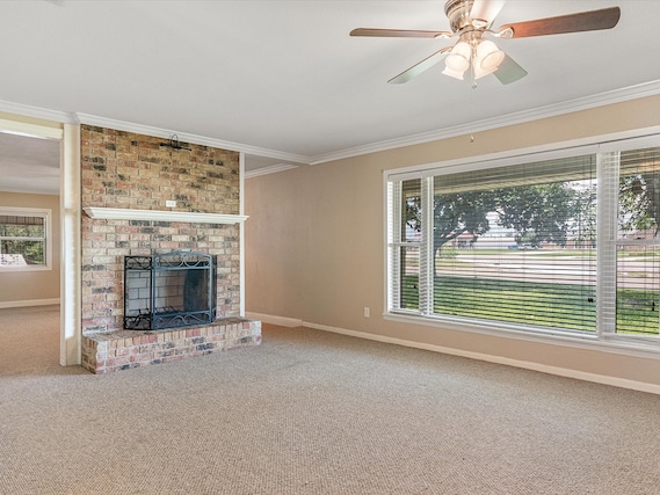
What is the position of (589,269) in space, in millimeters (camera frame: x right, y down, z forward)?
(2265, 191, 3887)

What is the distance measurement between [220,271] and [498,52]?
13.1ft

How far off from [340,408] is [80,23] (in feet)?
9.54

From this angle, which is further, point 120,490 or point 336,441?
point 336,441

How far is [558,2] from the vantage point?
232 cm

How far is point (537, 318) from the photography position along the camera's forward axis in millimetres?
4215

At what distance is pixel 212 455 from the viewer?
2.45 meters

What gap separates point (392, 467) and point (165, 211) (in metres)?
3.61

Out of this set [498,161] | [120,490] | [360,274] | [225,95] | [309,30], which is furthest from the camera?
[360,274]

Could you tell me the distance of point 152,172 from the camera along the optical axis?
15.7 ft

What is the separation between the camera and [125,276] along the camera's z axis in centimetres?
453

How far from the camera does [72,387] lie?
3598 millimetres

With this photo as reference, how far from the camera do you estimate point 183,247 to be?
4985 millimetres

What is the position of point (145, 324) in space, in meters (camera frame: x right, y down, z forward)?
(-1.92, 0.80, 4.58)

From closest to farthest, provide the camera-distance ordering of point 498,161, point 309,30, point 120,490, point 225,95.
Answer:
point 120,490 < point 309,30 < point 225,95 < point 498,161

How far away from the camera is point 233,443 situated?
8.49 ft

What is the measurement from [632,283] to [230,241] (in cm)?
412

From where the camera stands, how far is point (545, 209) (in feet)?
13.5

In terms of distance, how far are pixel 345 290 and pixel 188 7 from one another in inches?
160

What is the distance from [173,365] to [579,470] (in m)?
3.44

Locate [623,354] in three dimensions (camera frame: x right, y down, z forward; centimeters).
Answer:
(240, 87, 364)

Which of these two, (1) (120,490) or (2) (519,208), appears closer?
(1) (120,490)

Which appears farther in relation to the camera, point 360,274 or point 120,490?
point 360,274
